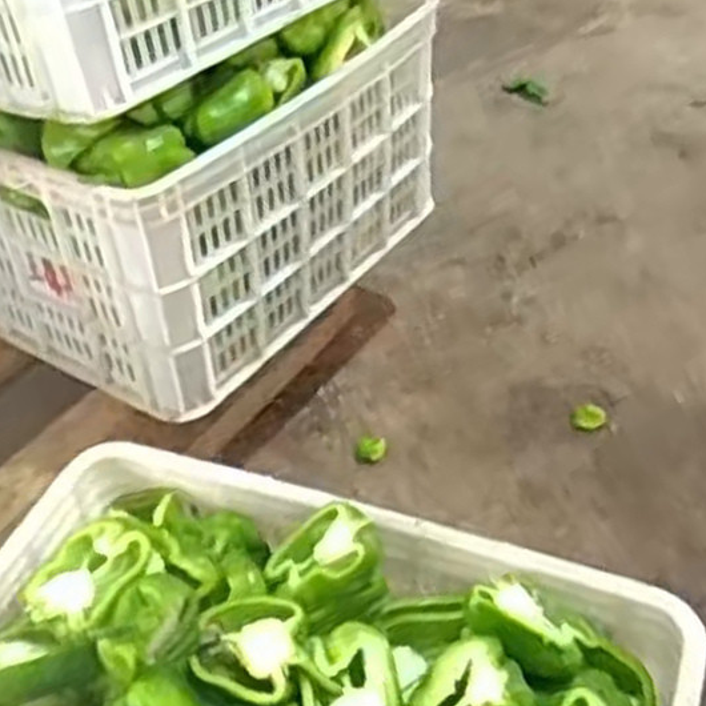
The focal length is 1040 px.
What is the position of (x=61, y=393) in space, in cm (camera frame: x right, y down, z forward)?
(-36.5, 5.1, 130.2)

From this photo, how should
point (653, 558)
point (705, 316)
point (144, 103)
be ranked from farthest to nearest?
point (705, 316) → point (653, 558) → point (144, 103)

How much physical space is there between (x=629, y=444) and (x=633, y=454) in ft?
0.05

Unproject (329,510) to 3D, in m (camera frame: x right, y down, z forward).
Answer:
(-0.018, 0.123, 0.811)

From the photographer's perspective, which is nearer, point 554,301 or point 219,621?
point 219,621

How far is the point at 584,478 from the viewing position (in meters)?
1.24

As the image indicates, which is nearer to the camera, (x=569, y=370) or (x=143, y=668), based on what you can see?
(x=143, y=668)

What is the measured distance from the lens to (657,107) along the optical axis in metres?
1.82

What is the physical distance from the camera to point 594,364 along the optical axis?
1412mm

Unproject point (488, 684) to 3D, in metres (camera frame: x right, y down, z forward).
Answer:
(0.087, 0.212, 0.672)

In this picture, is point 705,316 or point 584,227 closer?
point 705,316

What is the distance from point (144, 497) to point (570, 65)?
134.0 centimetres

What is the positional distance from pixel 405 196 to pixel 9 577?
26.66 inches

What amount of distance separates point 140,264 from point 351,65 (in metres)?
0.31

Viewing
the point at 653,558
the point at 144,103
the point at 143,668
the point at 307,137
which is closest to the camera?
the point at 143,668

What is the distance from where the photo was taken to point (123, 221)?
0.92m

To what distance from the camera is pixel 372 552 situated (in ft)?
2.56

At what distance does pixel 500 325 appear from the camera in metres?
1.46

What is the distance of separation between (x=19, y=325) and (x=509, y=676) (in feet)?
2.29

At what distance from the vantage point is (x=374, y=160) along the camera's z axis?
45.76 inches

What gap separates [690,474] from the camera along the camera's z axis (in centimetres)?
120.9

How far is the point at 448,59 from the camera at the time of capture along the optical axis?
208.9 cm

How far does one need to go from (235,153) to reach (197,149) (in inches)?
1.47
